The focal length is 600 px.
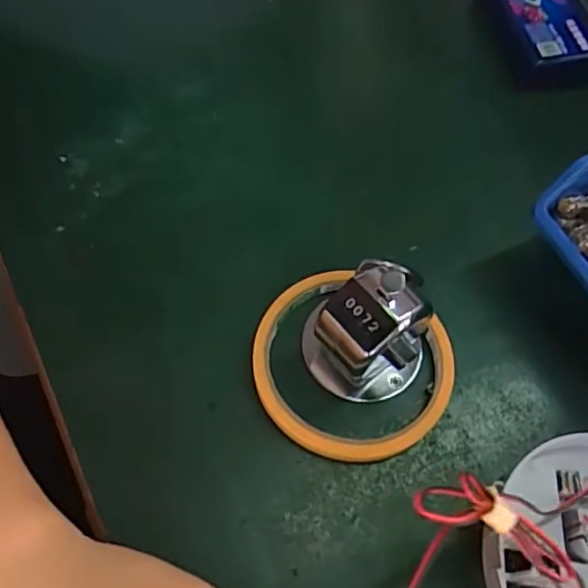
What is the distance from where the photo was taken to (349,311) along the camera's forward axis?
0.24 metres

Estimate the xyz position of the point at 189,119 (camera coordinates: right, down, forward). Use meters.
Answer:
(-0.059, -0.098, 0.339)

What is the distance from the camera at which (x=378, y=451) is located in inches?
9.98

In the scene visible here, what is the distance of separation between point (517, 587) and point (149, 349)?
0.18m

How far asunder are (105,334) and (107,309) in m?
0.01

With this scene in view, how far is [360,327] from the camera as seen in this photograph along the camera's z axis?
0.24 metres

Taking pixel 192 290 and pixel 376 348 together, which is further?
pixel 192 290

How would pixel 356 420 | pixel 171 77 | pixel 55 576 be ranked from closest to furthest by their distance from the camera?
1. pixel 55 576
2. pixel 356 420
3. pixel 171 77

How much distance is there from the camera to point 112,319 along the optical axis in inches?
11.30

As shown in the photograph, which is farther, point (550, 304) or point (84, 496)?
point (550, 304)

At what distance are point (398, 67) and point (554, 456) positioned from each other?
0.901 feet

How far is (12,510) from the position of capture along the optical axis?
221mm

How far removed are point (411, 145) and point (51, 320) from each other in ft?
0.77

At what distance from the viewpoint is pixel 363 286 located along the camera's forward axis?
24.3 centimetres

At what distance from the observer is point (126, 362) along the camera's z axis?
0.914 feet

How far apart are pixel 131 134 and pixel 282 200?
0.299ft

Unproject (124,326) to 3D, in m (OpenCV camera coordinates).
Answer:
(-0.080, 0.015, 0.286)

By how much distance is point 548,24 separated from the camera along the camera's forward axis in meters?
0.37

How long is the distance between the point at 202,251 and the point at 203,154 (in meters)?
0.06

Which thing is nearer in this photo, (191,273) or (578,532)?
(578,532)

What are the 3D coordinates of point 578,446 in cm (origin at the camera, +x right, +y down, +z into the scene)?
(11.7, 6.3, 24.8)

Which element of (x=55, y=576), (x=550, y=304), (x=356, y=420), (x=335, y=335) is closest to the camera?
(x=55, y=576)

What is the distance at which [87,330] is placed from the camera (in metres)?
0.28
